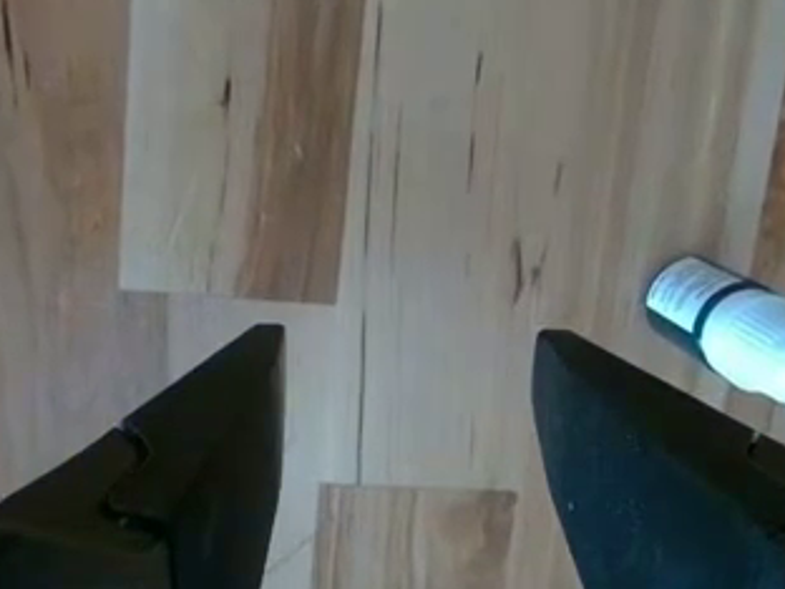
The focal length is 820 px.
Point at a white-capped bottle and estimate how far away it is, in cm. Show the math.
Pixel: (761, 343)
Opposite edges: (730, 378), (773, 292)
Size in the image = √((773 − 730)² + (378 − 292)²) = 96 px
True size ≈ 1.7 cm
Depth = focal length × true size ÷ size in the image = 820 × 1.7 ÷ 96 = 14.5 cm
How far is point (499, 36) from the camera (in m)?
0.162
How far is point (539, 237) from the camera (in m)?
0.171
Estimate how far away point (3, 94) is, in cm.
15.7
